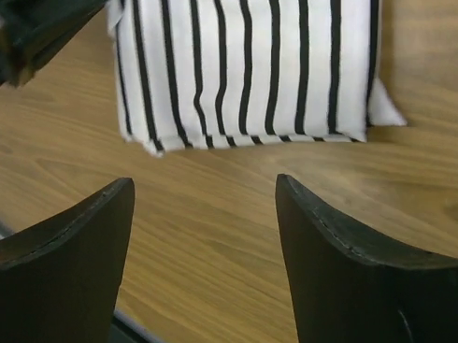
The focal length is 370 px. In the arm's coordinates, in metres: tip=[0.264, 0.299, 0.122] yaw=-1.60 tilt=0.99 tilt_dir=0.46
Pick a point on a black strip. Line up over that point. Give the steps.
Black strip: at (276, 59)
Where the gripper would land: (298, 162)
Error right in the picture ≈ -0.008 m
Error up in the picture ≈ 0.061 m
Picture right, in the arm's axes = (cos(yaw), sin(yaw)) = (cos(-1.60), sin(-1.60)) = (-0.029, -1.000)
Picture up, in the arm's axes = (-sin(yaw), cos(yaw)) = (1.000, -0.029)
Move = error right · picture right + error up · picture up = -0.008 · (-0.029, -1.000) + 0.061 · (1.000, -0.029) = (0.061, 0.006) m
Target = tip + move = (0.264, 0.299) + (0.061, 0.006) = (0.325, 0.305) m
Length of the move = √(0.061² + 0.006²) = 0.061 m
Lined up already (within 0.02 m)? 0.061 ≥ 0.02, so no
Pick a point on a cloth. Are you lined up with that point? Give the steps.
Cloth: at (245, 18)
Where the gripper would land: (298, 162)
Error right in the picture ≈ -0.026 m
Error up in the picture ≈ 0.087 m
Picture right, in the arm's axes = (cos(yaw), sin(yaw)) = (cos(-1.60), sin(-1.60)) = (-0.029, -1.000)
Picture up, in the arm's axes = (-sin(yaw), cos(yaw)) = (1.000, -0.029)
Move = error right · picture right + error up · picture up = -0.026 · (-0.029, -1.000) + 0.087 · (1.000, -0.029) = (0.088, 0.023) m
Target = tip + move = (0.264, 0.299) + (0.088, 0.023) = (0.352, 0.322) m
Length of the move = √(0.088² + 0.023²) = 0.091 m
Lined up (within 0.02 m)? 0.091 ≥ 0.02, so no
